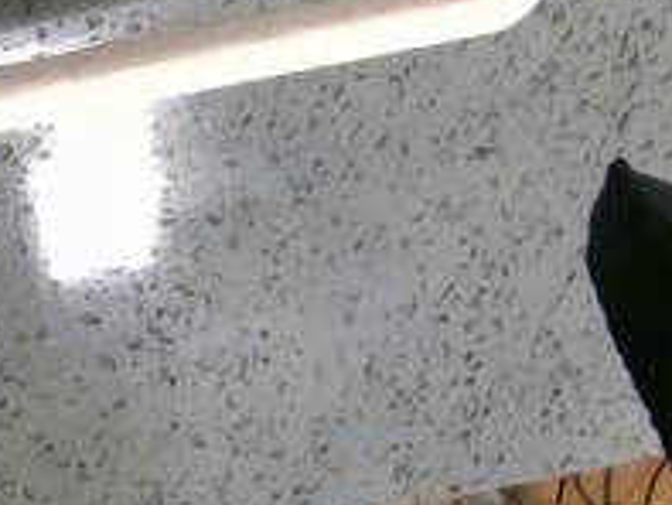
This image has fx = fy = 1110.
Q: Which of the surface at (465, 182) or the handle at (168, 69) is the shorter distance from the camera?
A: The handle at (168, 69) is in front.
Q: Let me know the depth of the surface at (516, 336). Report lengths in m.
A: Roughly 0.312 metres.
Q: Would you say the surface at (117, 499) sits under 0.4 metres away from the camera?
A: yes
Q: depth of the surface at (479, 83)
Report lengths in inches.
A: I'd estimate 10.8 inches.
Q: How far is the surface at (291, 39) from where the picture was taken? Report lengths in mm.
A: The depth is 210 millimetres.
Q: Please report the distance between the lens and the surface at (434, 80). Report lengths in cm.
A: I'd estimate 26.8 centimetres.
